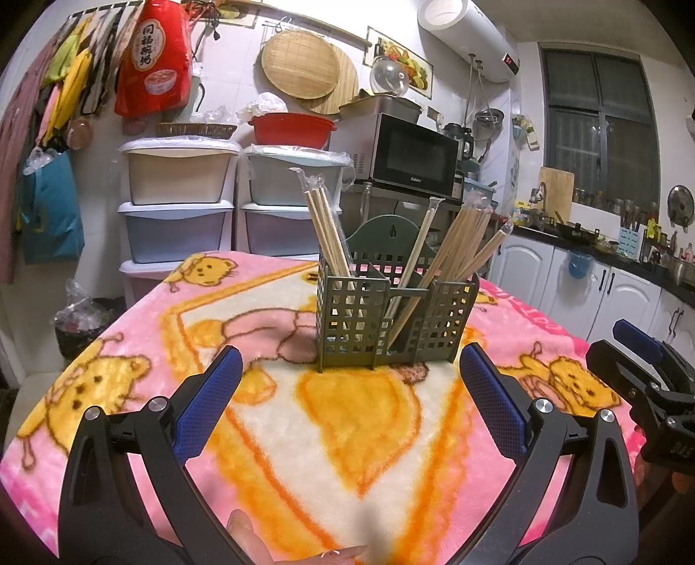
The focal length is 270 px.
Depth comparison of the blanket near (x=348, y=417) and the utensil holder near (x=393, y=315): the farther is the utensil holder.
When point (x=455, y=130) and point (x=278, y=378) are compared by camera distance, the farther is point (x=455, y=130).
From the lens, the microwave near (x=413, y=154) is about 0.920 m away.
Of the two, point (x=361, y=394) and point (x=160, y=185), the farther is point (x=160, y=185).
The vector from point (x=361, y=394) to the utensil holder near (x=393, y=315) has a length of 0.088 m.
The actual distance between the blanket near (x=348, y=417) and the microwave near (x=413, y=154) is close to 0.953 m.
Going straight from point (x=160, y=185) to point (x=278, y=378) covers 0.626 m.
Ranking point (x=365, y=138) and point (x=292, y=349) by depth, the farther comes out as point (x=365, y=138).
